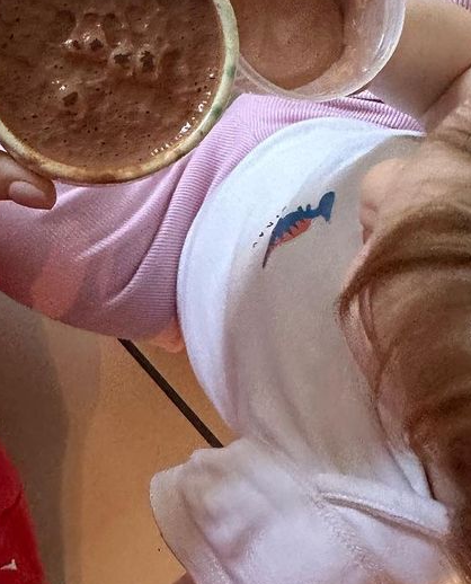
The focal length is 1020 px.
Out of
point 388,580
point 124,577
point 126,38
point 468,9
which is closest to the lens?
point 126,38

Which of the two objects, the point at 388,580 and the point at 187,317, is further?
the point at 187,317

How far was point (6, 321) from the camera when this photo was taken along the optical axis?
0.84 meters

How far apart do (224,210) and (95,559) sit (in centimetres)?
33

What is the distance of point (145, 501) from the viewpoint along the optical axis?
0.86 meters

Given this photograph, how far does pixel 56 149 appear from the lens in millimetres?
410

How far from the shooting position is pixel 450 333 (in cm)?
45

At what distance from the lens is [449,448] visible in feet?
1.54

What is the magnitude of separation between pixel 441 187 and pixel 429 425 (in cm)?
11

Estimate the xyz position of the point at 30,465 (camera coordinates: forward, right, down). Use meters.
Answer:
(0.85, -0.17, 0.15)

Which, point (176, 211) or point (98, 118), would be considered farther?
point (176, 211)

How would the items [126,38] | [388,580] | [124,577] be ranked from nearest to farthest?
1. [126,38]
2. [388,580]
3. [124,577]

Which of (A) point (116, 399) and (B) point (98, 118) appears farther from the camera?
(A) point (116, 399)

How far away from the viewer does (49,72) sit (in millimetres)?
410

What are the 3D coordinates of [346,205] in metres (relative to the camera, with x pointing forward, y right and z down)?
(0.66, 0.07, -0.06)

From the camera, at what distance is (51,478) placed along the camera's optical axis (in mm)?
853

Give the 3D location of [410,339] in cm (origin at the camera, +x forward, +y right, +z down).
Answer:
(48, 8, 2)

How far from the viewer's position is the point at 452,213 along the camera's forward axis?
1.53ft

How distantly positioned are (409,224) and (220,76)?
135 millimetres

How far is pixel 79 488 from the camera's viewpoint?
854 mm

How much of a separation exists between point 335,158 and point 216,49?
29 centimetres

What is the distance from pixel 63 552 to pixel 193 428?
15 cm

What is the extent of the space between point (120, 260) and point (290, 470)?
0.22 meters
